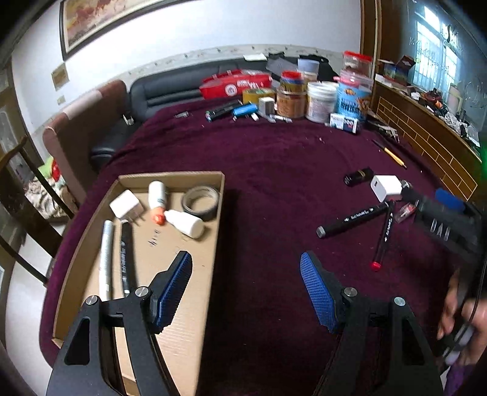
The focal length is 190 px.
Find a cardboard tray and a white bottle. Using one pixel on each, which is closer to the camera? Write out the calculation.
Cardboard tray: at (194, 304), depth ≈ 17.9 cm
White bottle: at (185, 224), depth ≈ 22.2 cm
Depths: 17.9 < 22.2
Closer to the camera: cardboard tray
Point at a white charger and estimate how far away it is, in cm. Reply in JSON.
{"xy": [125, 203], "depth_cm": 25.4}
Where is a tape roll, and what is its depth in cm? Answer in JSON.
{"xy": [200, 198], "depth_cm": 28.1}
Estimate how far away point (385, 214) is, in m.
0.245
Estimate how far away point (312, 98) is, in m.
0.417
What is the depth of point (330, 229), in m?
0.225
